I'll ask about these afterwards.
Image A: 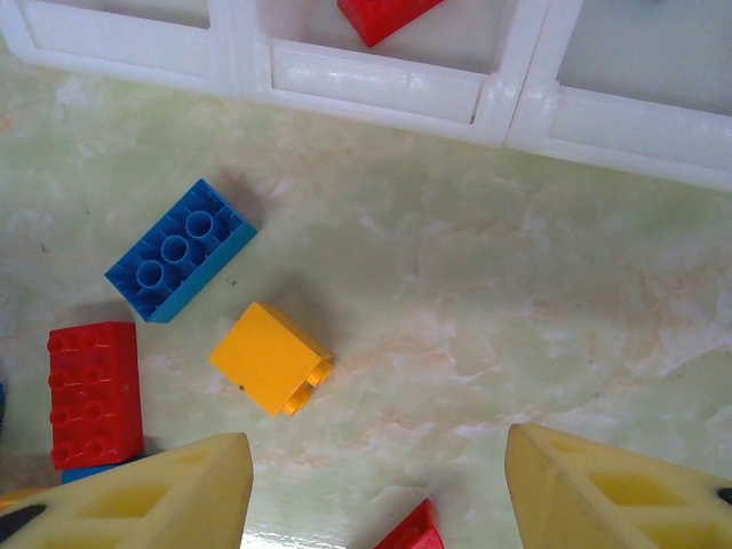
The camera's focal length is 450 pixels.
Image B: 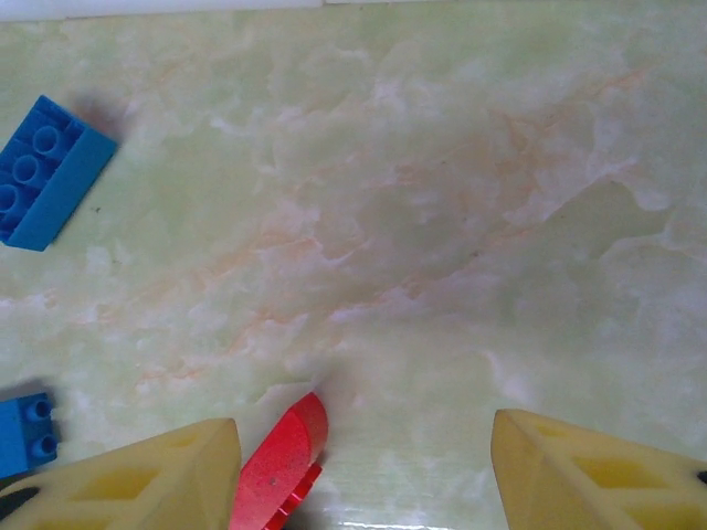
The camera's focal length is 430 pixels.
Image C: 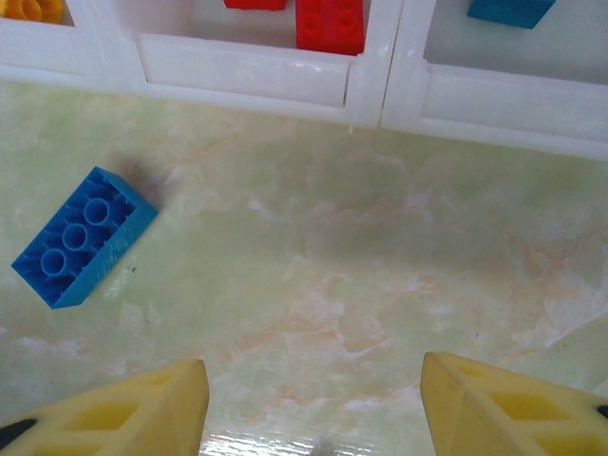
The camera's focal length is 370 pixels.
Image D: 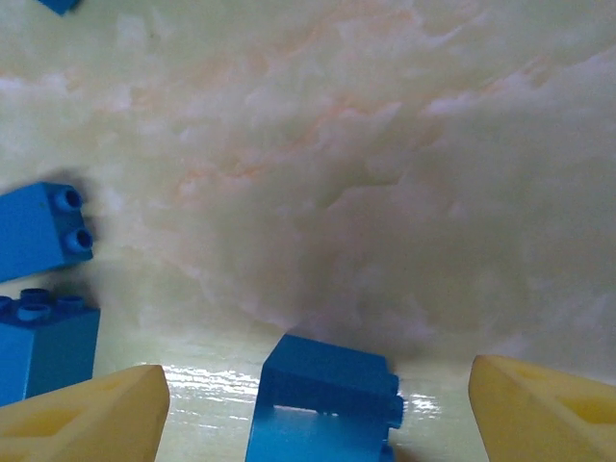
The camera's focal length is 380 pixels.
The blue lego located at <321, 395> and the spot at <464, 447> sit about 6.5 cm from each other.
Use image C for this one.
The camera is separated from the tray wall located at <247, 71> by 15.5 cm.
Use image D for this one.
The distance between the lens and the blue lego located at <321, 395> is 10.7 cm.
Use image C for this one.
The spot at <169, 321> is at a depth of 19.1 cm.
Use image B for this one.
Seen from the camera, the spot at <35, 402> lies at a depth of 19.1 cm.
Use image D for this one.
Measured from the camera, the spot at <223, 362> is 14.4 cm away.
